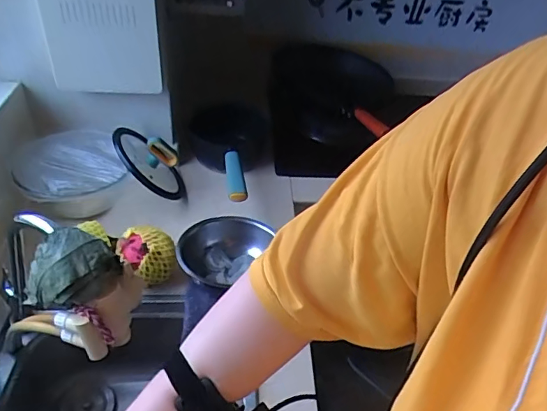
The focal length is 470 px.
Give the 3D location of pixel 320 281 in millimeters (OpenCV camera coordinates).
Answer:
(39, 62, 389)

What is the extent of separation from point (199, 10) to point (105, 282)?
52.8 cm

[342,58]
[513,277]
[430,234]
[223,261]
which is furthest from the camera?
[342,58]

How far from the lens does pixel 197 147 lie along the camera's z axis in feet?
3.557

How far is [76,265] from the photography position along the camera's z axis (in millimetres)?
527

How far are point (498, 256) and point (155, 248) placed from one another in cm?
62.3

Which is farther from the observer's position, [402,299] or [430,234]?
[402,299]

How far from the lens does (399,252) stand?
1.073 feet

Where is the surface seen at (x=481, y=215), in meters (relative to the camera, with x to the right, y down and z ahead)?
(0.117, 0.006, 0.263)

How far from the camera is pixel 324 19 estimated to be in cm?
124.2

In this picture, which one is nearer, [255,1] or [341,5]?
[255,1]

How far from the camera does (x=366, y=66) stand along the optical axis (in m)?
1.273

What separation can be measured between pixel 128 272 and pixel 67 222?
0.364 m

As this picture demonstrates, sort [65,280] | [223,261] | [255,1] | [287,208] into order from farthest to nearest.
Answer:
[287,208]
[255,1]
[223,261]
[65,280]

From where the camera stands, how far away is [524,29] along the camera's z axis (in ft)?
4.304

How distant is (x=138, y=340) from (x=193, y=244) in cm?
24.9

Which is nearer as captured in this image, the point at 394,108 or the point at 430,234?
the point at 430,234

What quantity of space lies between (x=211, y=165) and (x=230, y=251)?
0.293 m

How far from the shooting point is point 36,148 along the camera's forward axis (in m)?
0.899

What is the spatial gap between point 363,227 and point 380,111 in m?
1.057

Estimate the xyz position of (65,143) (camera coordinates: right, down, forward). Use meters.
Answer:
(-0.399, -0.119, 0.927)

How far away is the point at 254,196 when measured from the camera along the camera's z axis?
3.457 feet

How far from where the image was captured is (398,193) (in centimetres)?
31.5
